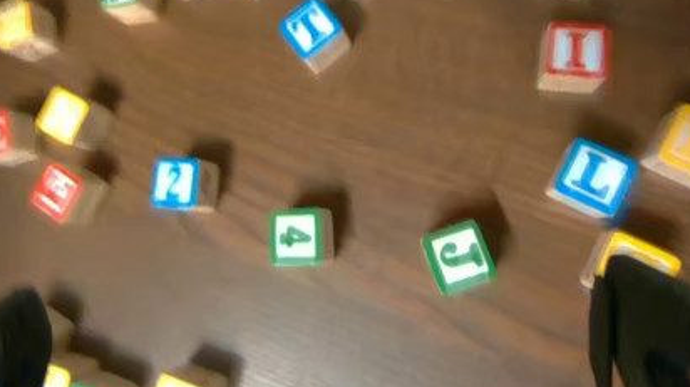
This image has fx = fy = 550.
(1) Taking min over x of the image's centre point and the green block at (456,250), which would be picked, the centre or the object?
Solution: the centre
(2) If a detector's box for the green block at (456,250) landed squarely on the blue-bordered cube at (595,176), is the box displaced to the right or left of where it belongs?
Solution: right
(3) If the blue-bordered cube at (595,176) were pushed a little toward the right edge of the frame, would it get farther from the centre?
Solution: yes
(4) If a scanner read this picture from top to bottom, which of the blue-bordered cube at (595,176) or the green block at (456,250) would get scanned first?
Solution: the blue-bordered cube
